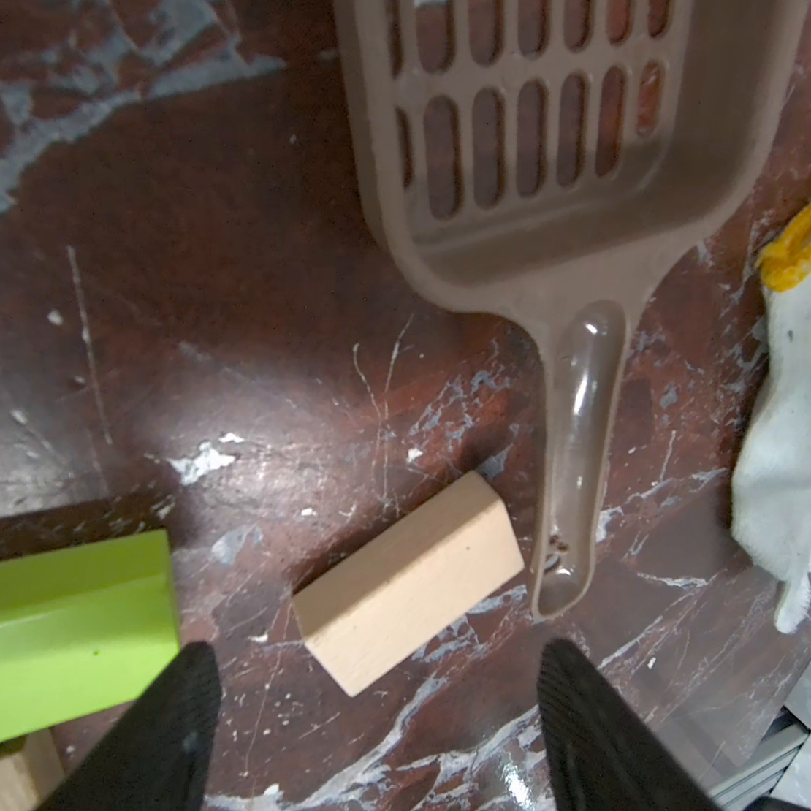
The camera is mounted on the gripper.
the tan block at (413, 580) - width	3 cm.
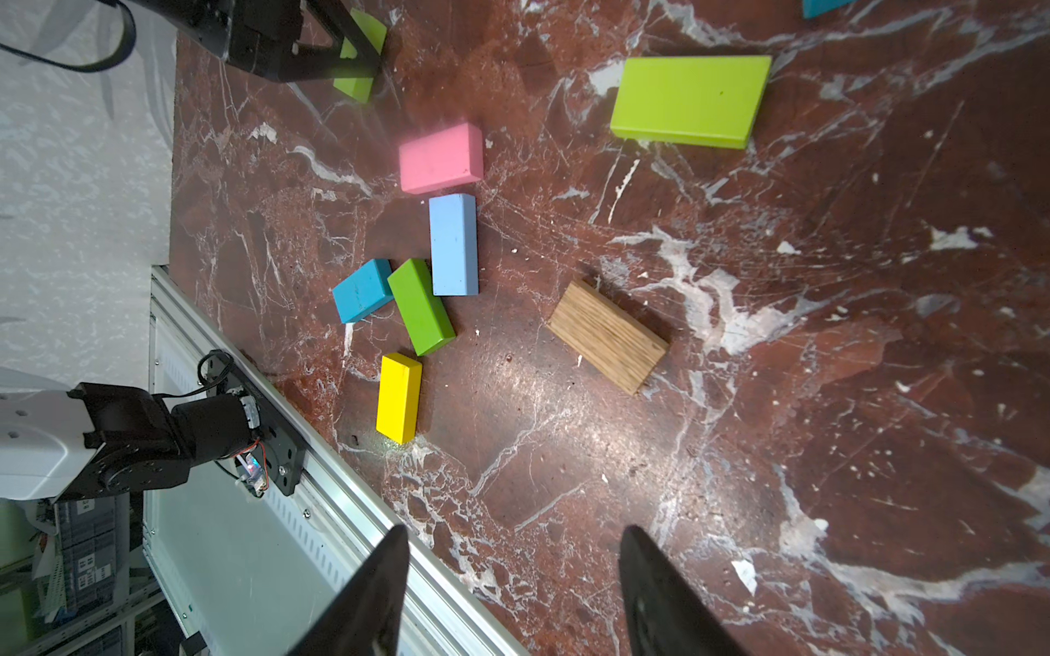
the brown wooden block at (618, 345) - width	3 cm.
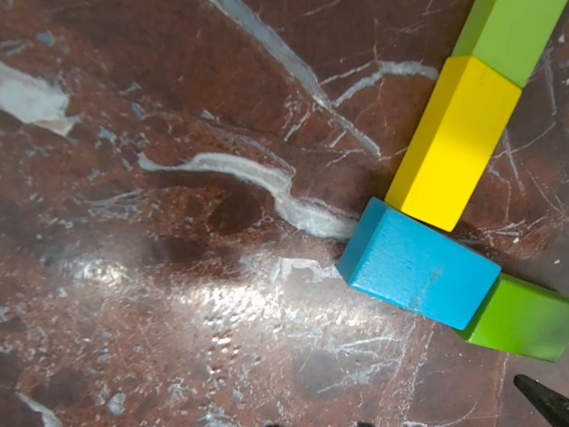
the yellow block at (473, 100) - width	3 cm.
